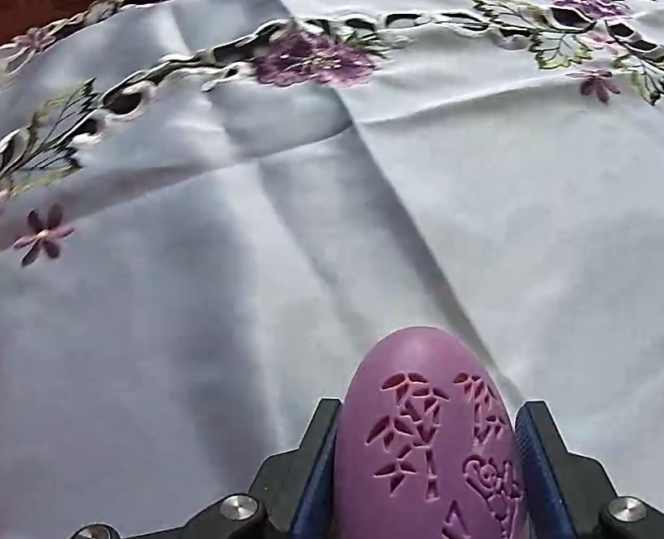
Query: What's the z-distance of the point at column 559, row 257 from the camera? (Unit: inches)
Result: 6.2 in from the camera.
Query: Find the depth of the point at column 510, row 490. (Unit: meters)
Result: Looks like 0.091 m.
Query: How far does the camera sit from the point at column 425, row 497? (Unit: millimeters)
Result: The depth is 88 mm.
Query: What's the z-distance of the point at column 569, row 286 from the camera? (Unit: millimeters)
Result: About 150 mm.
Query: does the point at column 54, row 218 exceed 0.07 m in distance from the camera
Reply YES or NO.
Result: YES.
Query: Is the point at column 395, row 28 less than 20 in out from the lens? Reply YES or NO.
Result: YES.
